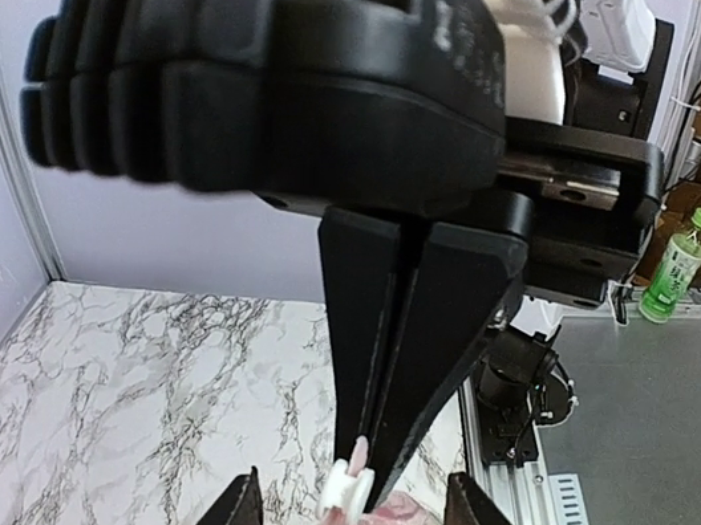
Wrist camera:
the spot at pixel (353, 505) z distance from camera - 10 centimeters.
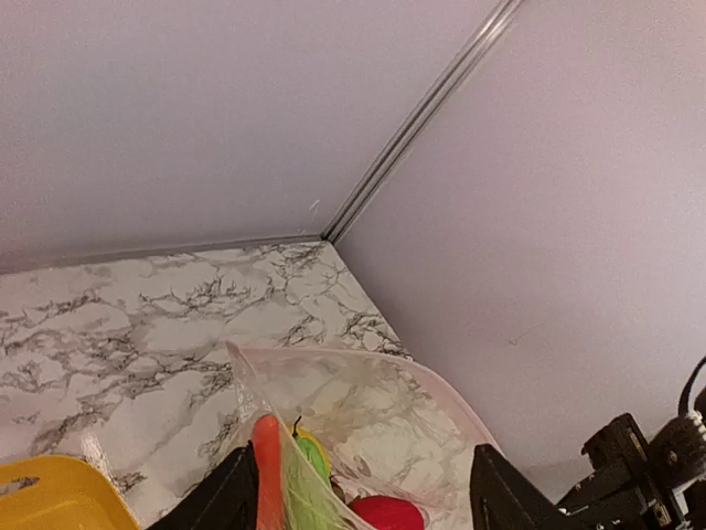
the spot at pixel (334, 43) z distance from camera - 47 centimeters.
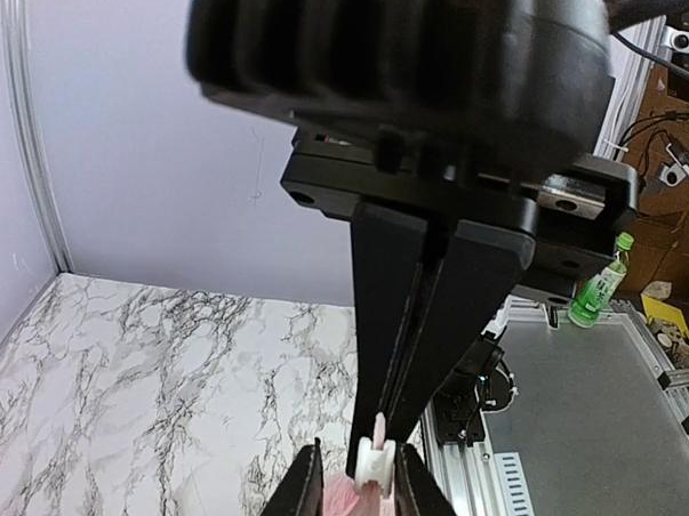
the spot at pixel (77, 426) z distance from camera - 41 centimeters.
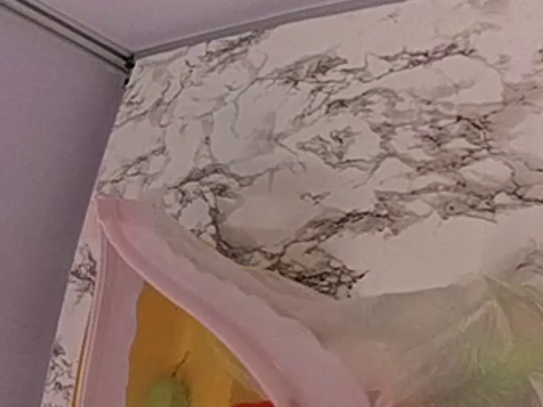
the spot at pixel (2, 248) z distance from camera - 79 centimeters.
